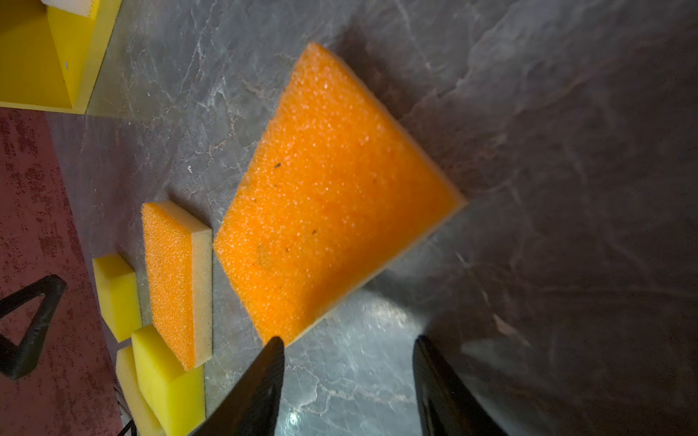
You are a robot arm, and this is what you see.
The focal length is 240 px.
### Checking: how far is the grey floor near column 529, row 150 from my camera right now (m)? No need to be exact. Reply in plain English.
Somewhere near 0.07m.

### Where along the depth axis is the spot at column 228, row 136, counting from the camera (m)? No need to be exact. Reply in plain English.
It's roughly 0.15m from the lens.

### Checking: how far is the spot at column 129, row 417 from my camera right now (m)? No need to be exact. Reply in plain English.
Roughly 0.49m from the viewpoint.

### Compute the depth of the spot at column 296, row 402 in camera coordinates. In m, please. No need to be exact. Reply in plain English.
Roughly 0.15m.

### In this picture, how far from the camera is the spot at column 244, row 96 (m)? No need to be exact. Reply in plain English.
0.13m from the camera.

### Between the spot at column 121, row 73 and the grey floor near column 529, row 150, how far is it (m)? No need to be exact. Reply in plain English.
Roughly 0.32m in a straight line.

